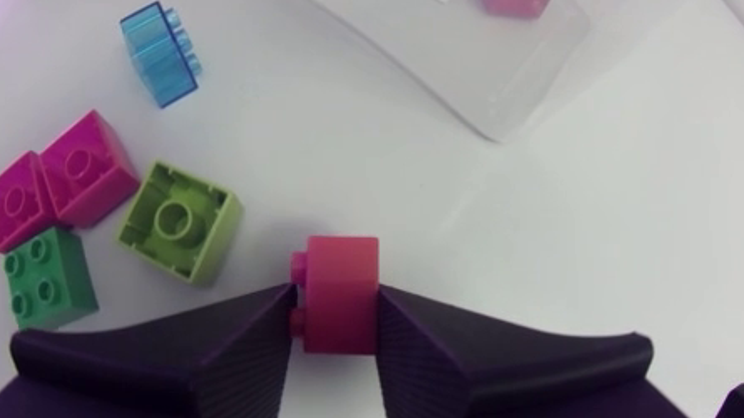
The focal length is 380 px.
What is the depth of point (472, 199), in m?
0.14
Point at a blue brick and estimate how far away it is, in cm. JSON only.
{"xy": [164, 47], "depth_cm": 12.5}
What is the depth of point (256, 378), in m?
0.07
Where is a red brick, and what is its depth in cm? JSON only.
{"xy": [340, 291], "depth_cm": 9.9}
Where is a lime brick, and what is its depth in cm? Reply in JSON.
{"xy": [178, 223], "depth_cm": 11.8}
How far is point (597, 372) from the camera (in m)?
0.04
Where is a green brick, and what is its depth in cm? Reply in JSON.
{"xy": [42, 273], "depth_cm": 10.6}
